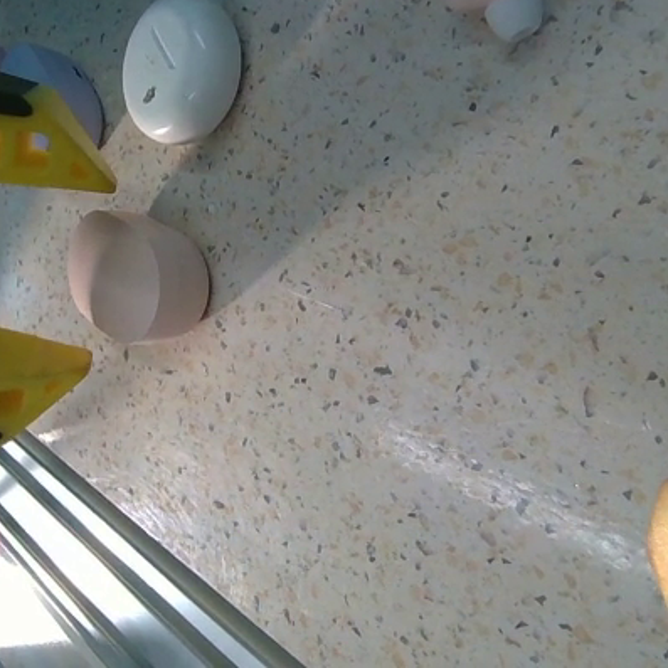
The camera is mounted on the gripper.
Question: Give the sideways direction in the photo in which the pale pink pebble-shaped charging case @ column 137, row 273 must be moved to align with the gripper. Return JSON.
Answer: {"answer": "right"}

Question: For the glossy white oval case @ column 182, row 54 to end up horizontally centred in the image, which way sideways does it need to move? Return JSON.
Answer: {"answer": "right"}

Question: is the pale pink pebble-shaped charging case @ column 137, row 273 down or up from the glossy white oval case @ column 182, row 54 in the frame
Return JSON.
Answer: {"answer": "down"}

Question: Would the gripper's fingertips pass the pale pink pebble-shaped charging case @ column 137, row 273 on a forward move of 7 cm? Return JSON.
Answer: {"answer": false}

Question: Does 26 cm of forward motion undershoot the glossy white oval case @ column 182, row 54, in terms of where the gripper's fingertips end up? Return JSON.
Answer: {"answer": false}

